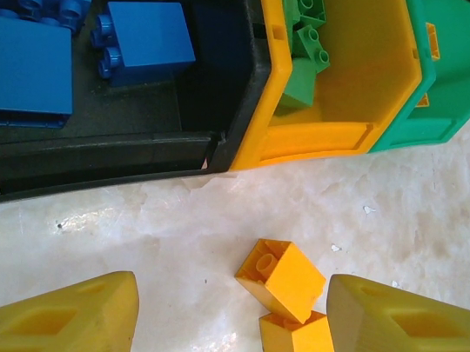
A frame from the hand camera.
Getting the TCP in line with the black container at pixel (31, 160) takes 8 centimetres to the left and 2 centimetres up.
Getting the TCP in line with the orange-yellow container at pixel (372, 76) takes 9 centimetres to the right and 2 centimetres up.
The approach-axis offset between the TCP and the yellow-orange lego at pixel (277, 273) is 8 centimetres.
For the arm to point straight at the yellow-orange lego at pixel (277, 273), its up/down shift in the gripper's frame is 7 centimetres down.
